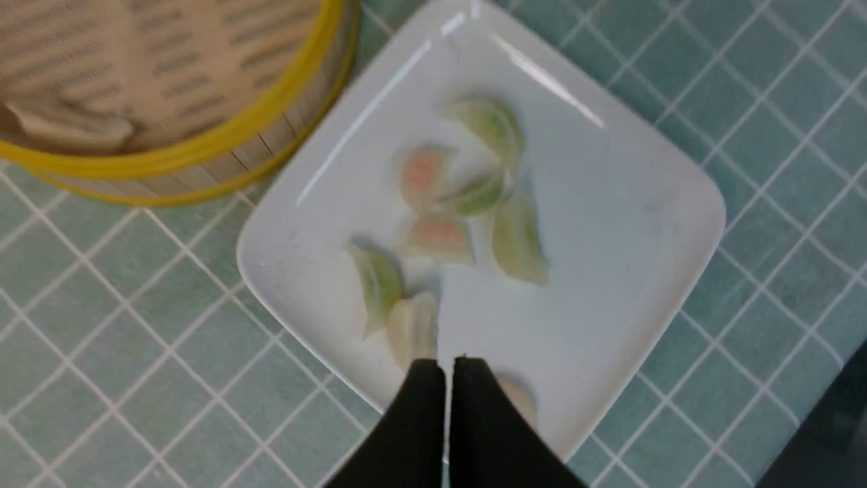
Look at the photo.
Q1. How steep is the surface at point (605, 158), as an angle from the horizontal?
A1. 6°

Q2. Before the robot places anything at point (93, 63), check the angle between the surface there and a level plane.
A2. 4°

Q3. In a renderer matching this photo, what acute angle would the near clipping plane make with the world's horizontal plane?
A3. 9°

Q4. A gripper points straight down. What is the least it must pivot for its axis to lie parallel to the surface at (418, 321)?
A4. 85°

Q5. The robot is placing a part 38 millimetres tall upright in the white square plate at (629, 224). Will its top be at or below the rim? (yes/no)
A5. No

